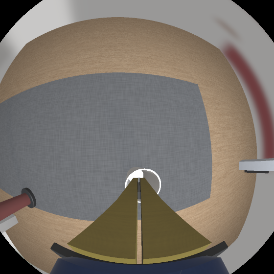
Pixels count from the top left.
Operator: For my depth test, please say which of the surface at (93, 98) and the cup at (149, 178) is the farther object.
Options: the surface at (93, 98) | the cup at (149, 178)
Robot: the surface at (93, 98)
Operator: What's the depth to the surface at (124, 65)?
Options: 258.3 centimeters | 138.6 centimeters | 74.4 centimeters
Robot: 138.6 centimeters
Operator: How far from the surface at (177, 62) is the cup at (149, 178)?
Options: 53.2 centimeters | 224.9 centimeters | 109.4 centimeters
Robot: 224.9 centimeters
